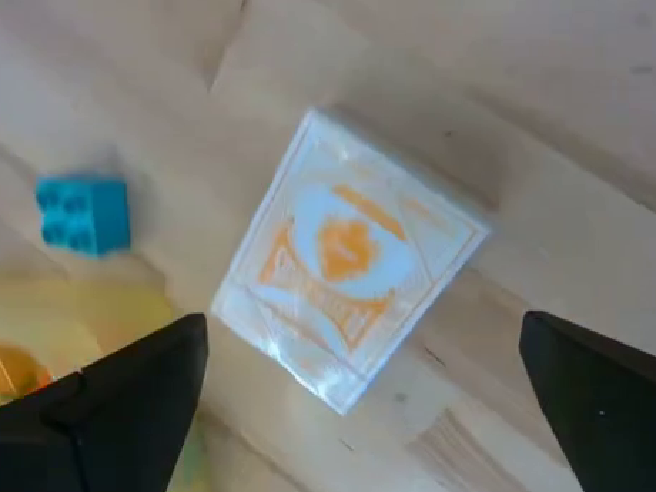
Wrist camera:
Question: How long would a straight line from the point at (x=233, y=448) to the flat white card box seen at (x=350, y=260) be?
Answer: Roughly 13.7 cm in a straight line.

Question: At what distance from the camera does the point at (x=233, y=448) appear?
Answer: It's 23.2 cm away.

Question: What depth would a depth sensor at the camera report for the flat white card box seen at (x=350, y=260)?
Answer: Somewhere near 15.3 cm.

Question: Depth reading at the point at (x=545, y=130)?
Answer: Depth: 13.6 cm.

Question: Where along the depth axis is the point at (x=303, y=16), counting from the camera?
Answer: Maybe 15.4 cm.

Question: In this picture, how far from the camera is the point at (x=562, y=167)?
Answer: It's 13.8 cm away.

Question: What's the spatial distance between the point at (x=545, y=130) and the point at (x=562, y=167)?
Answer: About 1.2 cm apart.

